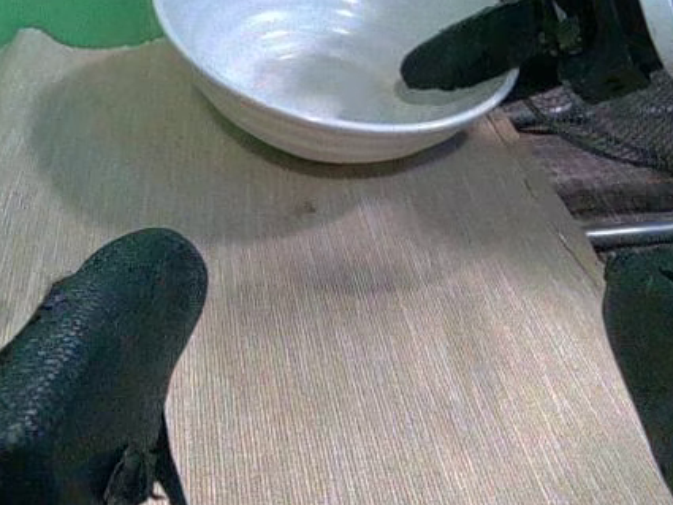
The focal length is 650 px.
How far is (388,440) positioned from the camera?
0.221 m

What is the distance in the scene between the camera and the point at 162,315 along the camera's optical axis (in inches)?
3.37

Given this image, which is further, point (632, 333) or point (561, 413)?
point (561, 413)

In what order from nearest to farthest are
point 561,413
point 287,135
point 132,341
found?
point 132,341, point 561,413, point 287,135

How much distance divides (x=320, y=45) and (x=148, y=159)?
11.4 centimetres

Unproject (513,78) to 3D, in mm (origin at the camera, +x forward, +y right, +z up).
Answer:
(268, 75, 74)

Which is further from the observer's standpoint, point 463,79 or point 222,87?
point 463,79

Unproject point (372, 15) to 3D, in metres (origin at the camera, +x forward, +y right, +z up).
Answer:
(0.346, 0.020, 0.130)

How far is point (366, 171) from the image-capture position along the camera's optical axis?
1.003 feet

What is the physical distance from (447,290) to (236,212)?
9.7cm

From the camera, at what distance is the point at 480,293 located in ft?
0.861

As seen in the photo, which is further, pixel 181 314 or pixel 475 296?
pixel 475 296

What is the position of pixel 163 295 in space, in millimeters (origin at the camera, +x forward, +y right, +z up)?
(87, -23, -6)

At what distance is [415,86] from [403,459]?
171mm

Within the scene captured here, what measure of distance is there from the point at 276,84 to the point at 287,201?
76 mm

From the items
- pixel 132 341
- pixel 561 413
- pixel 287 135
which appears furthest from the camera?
pixel 287 135

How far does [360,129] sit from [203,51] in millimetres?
111

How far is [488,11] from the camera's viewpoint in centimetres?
26.6

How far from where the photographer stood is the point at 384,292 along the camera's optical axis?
0.856 ft

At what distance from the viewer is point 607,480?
0.214 meters

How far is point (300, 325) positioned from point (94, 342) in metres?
0.182

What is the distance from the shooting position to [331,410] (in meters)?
0.228

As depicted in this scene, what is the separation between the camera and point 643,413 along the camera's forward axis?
0.300ft
